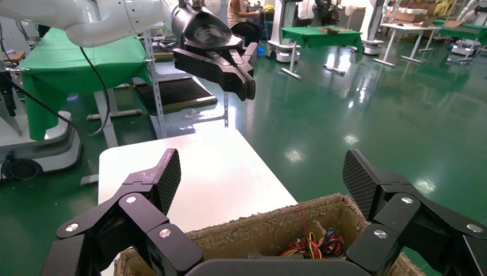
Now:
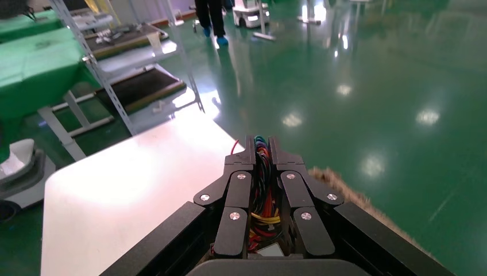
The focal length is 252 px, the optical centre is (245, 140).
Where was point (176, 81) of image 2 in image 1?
[209, 95]
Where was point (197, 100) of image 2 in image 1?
[224, 117]
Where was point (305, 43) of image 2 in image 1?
[326, 89]
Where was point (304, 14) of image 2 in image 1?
[330, 62]
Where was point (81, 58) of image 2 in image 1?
[144, 59]
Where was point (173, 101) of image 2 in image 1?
[202, 112]
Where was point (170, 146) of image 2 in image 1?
[208, 152]
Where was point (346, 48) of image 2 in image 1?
[361, 102]
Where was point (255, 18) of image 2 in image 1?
[287, 54]
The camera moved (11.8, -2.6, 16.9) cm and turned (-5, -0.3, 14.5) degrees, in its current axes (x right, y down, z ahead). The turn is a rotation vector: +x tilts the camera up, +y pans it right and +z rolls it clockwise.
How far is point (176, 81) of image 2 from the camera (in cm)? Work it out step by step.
Same point in image 1: (209, 95)
Lens distortion: small
Corrected for the turn = (209, 95) rotated by (5, 0.3, -14.5) degrees = (197, 83)
Parallax in x = 197 - 176 = 21 px
Pixels from centre = 197 - 245 = -48 px
Depth = (focal length · move right - pixels from centre · move ahead) / parallax = (252 · 11.8 - (-48) · 16.9) / 21 = (2973.6 - (-811.2)) / 21 = 3784.8 / 21 = 180.2 cm
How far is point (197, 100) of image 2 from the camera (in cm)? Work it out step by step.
Same point in image 1: (224, 117)
Lens distortion: small
Corrected for the turn = (224, 117) rotated by (5, 0.3, -14.5) degrees = (217, 101)
Parallax in x = 217 - 197 = 20 px
Pixels from centre = 217 - 245 = -28 px
Depth = (focal length · move right - pixels from centre · move ahead) / parallax = (252 · 11.8 - (-28) · 16.9) / 20 = (2973.6 - (-473.2)) / 20 = 3446.8 / 20 = 172.3 cm
